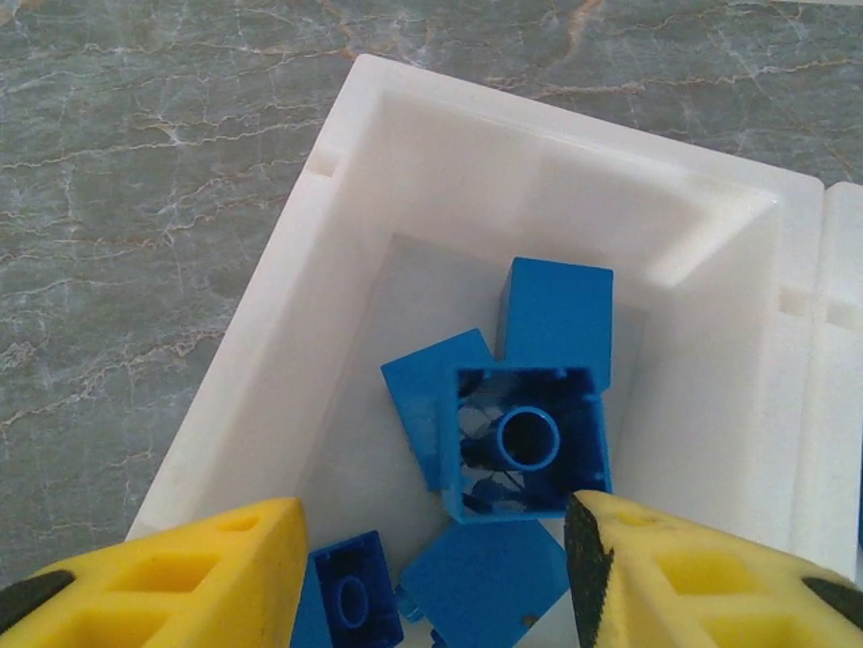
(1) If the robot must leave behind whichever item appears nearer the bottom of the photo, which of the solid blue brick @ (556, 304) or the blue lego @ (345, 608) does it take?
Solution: the solid blue brick
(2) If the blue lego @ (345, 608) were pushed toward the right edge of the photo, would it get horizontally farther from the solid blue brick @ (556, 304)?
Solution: no
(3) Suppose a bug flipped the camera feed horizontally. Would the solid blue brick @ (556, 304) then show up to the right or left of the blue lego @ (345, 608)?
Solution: left
